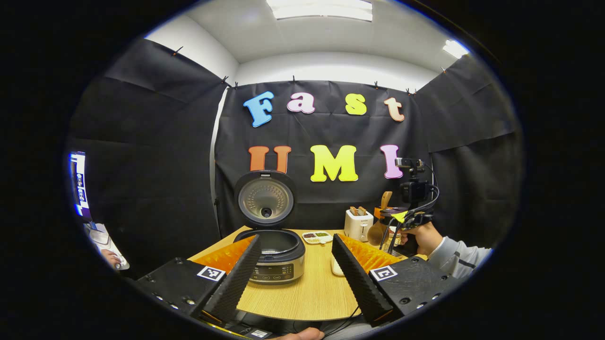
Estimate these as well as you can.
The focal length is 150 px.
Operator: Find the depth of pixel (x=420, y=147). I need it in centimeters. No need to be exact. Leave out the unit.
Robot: 87
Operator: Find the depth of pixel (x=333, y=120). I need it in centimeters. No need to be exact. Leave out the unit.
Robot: 102
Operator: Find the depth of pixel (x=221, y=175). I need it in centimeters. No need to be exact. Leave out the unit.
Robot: 100
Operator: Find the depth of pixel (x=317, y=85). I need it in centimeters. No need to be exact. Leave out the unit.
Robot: 105
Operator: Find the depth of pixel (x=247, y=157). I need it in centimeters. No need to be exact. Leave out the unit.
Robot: 102
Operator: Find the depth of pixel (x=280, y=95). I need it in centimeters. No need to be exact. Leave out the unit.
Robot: 105
